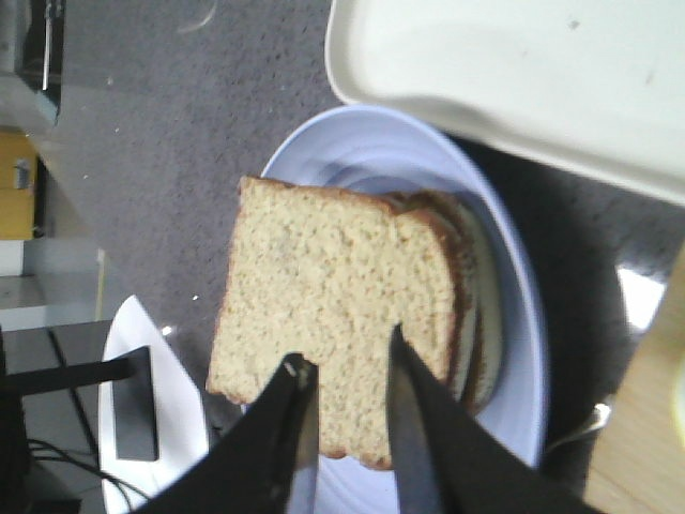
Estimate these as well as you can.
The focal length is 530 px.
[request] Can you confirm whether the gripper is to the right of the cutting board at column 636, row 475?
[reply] no
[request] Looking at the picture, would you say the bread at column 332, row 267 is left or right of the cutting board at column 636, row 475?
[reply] left
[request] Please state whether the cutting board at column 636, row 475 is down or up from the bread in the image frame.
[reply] down
